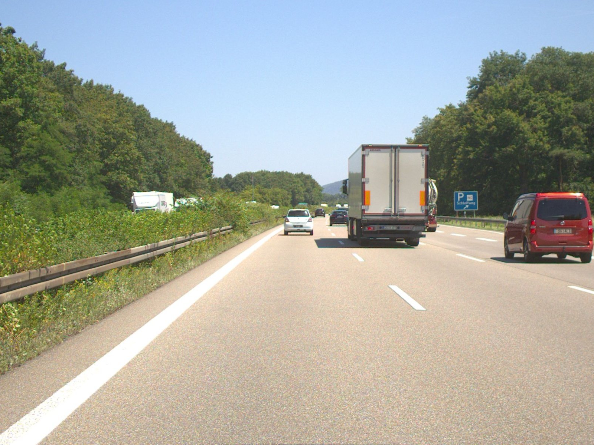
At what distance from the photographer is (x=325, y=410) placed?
31.4 feet

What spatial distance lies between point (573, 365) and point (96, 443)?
5.79 metres

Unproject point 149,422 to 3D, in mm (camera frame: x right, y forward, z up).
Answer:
(-1026, 8883, -1387)

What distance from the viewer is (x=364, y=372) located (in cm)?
1165

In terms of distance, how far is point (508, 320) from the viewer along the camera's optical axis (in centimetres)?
1721

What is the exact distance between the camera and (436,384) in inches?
428

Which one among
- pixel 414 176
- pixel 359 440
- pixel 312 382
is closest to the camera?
pixel 359 440

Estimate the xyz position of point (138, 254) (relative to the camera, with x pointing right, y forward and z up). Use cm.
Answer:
(-310, 2492, -63)

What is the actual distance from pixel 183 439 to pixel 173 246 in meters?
22.7

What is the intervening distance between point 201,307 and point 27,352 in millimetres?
6128

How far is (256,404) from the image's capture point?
9816 millimetres

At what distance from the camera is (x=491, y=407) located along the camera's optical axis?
382 inches

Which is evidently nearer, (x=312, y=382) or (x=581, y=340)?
(x=312, y=382)

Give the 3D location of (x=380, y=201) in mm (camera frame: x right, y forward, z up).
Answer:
(3171, 48172, 787)

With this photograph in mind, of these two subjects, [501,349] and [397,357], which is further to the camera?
[501,349]

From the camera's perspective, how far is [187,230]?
33.8 metres

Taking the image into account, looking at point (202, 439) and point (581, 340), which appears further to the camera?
point (581, 340)

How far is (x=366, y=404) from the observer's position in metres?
9.88

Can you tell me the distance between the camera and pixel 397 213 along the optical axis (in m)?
48.0

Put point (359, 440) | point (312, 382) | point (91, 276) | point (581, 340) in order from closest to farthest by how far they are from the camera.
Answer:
point (359, 440), point (312, 382), point (581, 340), point (91, 276)

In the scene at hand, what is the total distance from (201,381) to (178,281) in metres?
15.0

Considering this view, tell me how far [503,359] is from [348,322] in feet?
14.0

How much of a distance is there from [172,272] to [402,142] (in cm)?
2100
